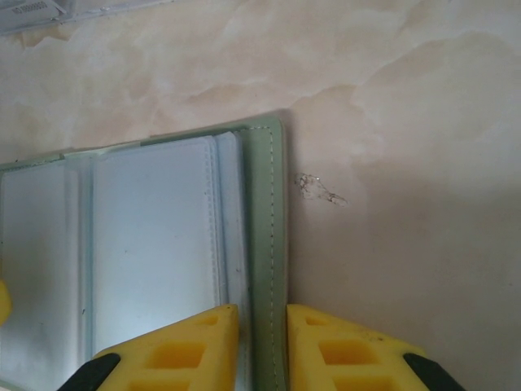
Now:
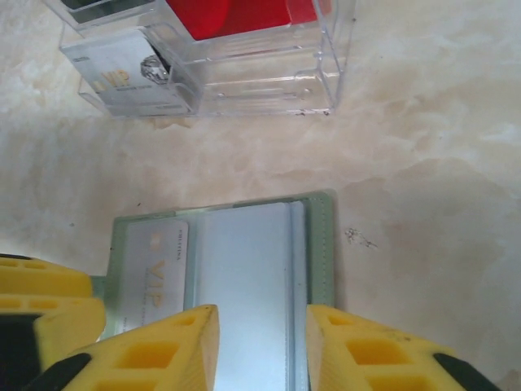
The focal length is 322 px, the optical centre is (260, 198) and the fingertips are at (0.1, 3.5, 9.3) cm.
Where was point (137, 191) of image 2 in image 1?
[12, 142]
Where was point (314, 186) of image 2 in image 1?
[245, 109]
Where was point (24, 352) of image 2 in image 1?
out of view
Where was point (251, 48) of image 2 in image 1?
out of view
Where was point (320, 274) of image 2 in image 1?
[266, 251]
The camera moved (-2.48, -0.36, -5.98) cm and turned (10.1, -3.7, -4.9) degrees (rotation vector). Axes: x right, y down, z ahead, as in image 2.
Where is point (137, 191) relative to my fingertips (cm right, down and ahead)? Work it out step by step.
In image 1: (12, 142)
Lens distortion: small
Corrected for the turn = (12, 142) rotated by (-10.1, 3.7, 4.9) degrees = (51, 182)
Parallax in x = 51 - 137 = -86 px
Pixels from centre = 51 - 260 = -209 px
Depth = (focal length * move right - pixels from centre * move ahead) / parallax = (322 * (-2.48) - (-209) * (-5.98)) / (-86) = (-798.56 - 1249.82) / (-86) = -2048.38 / (-86) = 23.8 cm
Right of the camera = (x - centre x) * depth / focal length = (137 - 260) * 23.8 / 322 = -9.1 cm
Down from the camera = (y - centre y) * depth / focal length = (191 - 198) * 23.8 / 322 = -0.5 cm
Offset = (right, down, depth) - fingertips = (-9.1, -0.5, 23.8) - (0.1, 3.5, 9.3) = (-9.2, -4.0, 14.5) cm
Between the fingers? no
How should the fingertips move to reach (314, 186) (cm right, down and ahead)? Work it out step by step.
In image 1: (245, 109)
Lens distortion: small
Corrected for the turn = (245, 109) rotated by (-10.1, 3.7, 4.9) degrees = (271, 168)
Parallax in x = 271 - 314 = -43 px
Pixels from centre = 271 - 260 = 11 px
Depth = (focal length * move right - pixels from centre * move ahead) / parallax = (322 * (-2.48) - 11 * (-5.98)) / (-43) = (-798.56 - (-65.78)) / (-43) = -732.78 / (-43) = 17.0 cm
Right of the camera = (x - centre x) * depth / focal length = (314 - 260) * 17.0 / 322 = 2.9 cm
Down from the camera = (y - centre y) * depth / focal length = (186 - 198) * 17.0 / 322 = -0.6 cm
Offset = (right, down, depth) - fingertips = (2.9, -0.6, 17.0) - (0.1, 3.5, 9.3) = (2.8, -4.1, 7.7) cm
Between the fingers? no
